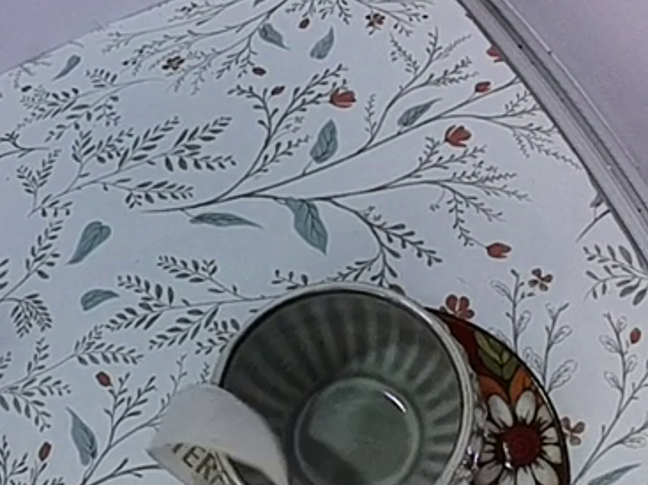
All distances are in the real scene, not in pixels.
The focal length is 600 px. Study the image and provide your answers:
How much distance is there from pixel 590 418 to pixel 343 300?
13.6cm

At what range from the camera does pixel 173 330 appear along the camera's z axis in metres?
0.298

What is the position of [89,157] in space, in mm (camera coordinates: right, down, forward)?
(-151, -55, 365)

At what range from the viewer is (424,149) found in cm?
33.1

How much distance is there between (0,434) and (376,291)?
223 mm

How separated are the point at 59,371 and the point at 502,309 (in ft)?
0.753

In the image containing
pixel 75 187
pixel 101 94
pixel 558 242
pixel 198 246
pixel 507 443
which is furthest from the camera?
pixel 101 94

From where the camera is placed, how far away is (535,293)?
11.11 inches

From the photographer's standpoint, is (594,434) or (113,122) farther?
(113,122)

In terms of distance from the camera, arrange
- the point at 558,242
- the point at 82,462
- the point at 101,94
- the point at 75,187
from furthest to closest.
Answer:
the point at 101,94
the point at 75,187
the point at 558,242
the point at 82,462

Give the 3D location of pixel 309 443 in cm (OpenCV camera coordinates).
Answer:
(-0.5, 8.6, 24.9)

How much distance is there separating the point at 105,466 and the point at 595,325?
0.810ft

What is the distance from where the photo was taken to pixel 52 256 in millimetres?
331

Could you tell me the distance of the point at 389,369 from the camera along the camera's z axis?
0.842 feet

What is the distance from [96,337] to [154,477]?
84mm

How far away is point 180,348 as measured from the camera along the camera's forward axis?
0.293 m

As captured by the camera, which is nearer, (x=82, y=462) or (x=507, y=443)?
(x=507, y=443)

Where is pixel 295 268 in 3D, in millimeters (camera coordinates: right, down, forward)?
(-14, 13, 306)

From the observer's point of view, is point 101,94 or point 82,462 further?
point 101,94

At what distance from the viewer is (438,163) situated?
0.326 m

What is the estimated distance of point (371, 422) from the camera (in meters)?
0.251

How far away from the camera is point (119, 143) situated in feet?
1.202

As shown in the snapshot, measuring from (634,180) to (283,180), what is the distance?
22.8 cm
